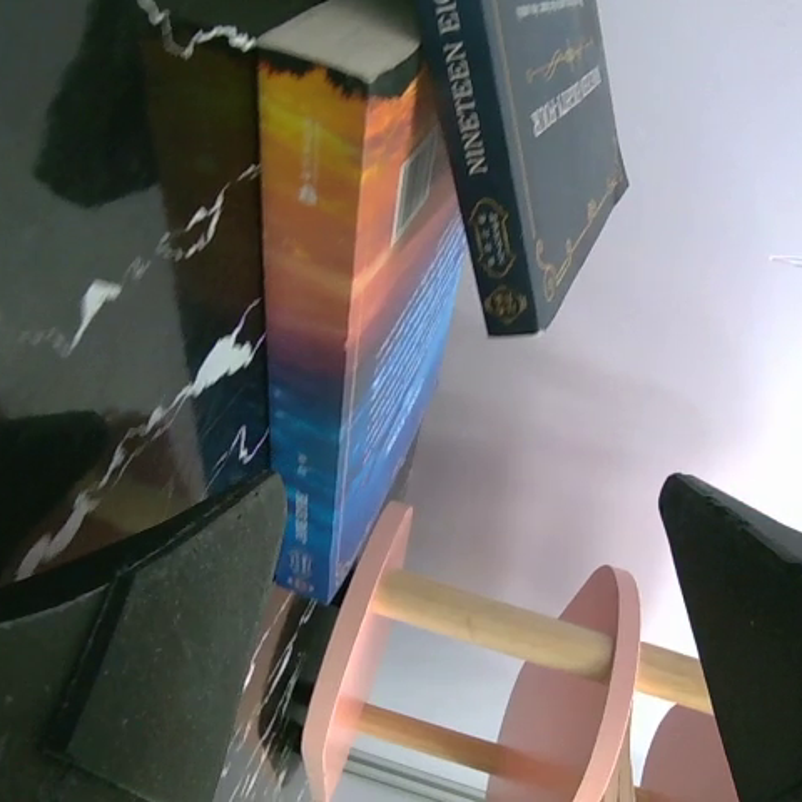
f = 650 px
axial distance tip to the Nineteen Eighty book located at <518, 65> ... 78 mm
left/right shift for the Nineteen Eighty book located at <518, 65> ... right by 9 mm
